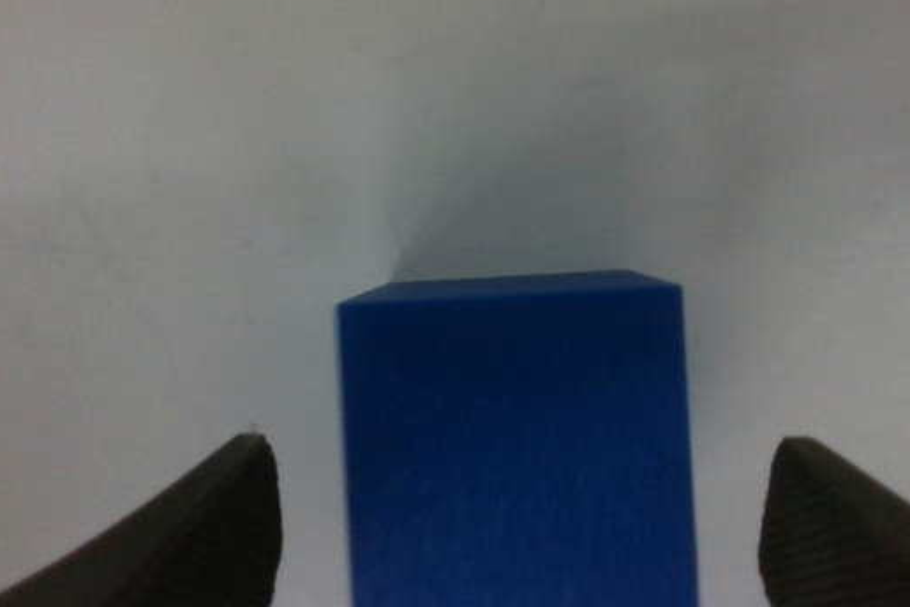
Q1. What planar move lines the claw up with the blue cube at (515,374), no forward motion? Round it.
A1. Before approaching the blue cube at (515,374), the arm must first move 0 centimeters right and 2 centimeters up.

